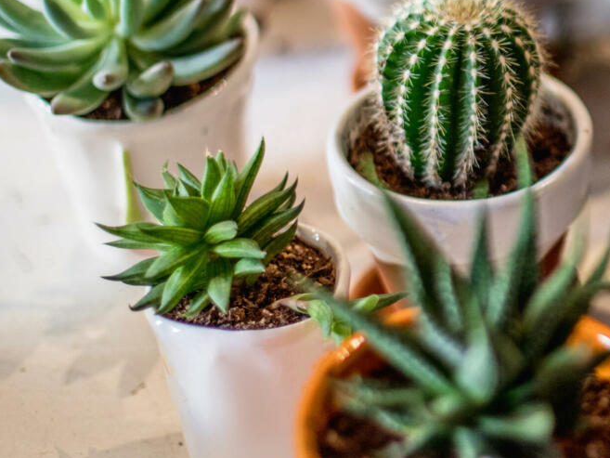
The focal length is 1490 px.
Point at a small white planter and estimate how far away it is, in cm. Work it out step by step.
Location: (463, 214)
Opposite edges: (336, 204), (587, 181)
Apparent span = √((587 − 336)² + (204 − 181)²) = 252 px
True span ≈ 7.2 cm
Distance = focal length × true span ÷ apparent span = 1490 × 7.2 ÷ 252 = 42.6 cm
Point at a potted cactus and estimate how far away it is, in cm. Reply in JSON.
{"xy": [458, 125], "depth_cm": 42.1}
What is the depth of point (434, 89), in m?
0.41
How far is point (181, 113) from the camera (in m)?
0.46
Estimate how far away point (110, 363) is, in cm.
45.8
